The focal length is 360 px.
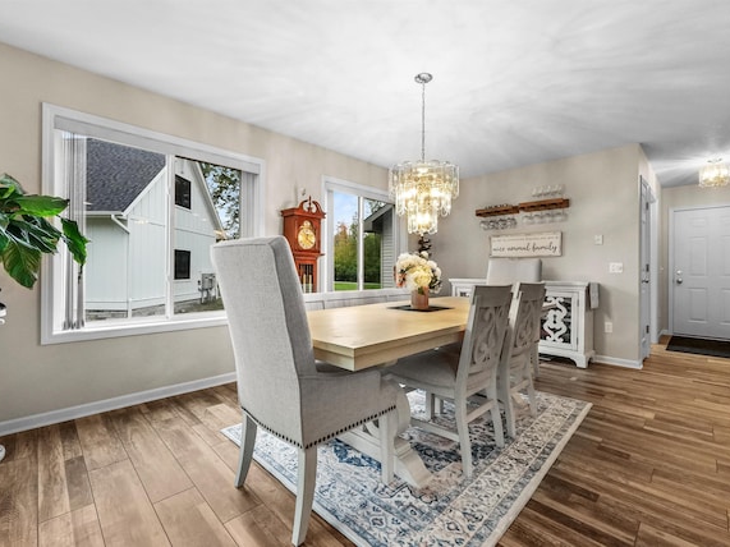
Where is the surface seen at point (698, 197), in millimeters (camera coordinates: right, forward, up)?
(4994, 5516, 1141)

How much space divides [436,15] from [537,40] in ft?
2.18

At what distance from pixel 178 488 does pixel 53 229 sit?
1.58 metres

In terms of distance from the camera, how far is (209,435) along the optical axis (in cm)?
225

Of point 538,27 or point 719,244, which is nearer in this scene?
point 538,27

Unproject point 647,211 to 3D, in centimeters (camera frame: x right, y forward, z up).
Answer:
(345, 448, 76)

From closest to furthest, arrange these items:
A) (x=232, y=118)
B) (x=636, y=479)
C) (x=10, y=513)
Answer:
(x=10, y=513), (x=636, y=479), (x=232, y=118)

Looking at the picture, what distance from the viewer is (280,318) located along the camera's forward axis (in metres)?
1.29

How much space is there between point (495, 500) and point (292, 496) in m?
0.93

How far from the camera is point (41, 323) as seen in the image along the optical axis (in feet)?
7.65

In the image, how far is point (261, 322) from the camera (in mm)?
1371

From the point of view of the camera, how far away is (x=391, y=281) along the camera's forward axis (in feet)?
17.0

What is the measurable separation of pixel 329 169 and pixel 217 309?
6.59 feet

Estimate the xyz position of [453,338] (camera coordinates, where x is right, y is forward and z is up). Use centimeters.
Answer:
(47, 194, -35)

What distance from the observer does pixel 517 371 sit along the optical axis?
240cm

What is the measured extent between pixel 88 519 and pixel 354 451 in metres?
1.25

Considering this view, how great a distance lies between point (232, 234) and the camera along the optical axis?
3483 millimetres

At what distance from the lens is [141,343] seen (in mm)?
2766

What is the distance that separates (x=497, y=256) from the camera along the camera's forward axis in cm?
493

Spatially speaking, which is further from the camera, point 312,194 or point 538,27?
point 312,194

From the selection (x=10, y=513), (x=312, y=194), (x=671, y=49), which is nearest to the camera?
(x=10, y=513)

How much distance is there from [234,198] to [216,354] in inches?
59.1

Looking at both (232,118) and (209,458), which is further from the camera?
(232,118)
